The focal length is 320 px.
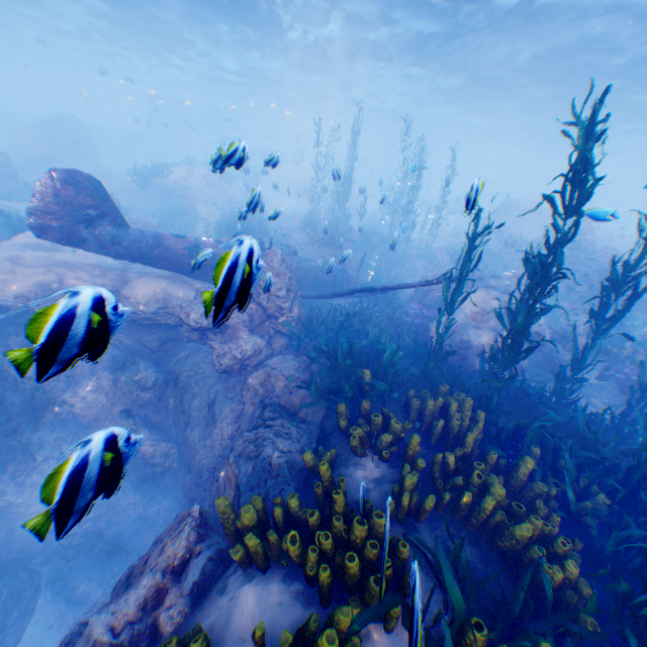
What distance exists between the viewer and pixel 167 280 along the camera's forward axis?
31.3 feet

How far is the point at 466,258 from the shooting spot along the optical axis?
630 cm

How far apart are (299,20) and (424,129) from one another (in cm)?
3240

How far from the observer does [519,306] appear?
5281 mm

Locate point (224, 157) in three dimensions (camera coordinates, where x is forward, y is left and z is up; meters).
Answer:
(4.61, 1.40, 2.37)

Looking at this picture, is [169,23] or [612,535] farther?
[169,23]

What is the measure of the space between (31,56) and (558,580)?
68041mm

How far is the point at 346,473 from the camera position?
462 centimetres

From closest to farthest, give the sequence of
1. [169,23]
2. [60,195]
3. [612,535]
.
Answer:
[612,535] < [60,195] < [169,23]

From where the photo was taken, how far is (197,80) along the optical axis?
40000 millimetres

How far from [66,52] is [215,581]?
55649mm

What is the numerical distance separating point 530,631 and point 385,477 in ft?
6.53

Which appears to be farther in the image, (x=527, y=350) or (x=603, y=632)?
(x=527, y=350)

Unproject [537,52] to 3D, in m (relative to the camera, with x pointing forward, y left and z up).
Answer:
(18.52, -12.24, 15.54)

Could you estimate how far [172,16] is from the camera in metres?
22.3

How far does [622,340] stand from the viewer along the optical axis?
12281mm

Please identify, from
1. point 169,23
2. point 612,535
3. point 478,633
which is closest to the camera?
point 478,633

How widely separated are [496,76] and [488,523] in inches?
1158

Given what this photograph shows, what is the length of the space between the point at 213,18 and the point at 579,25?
2131cm

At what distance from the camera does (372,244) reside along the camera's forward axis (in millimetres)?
22859

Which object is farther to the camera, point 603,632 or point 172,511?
point 172,511

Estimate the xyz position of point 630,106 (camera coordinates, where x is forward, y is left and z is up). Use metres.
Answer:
(24.28, -23.03, 16.28)

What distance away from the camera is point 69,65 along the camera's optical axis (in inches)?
1738
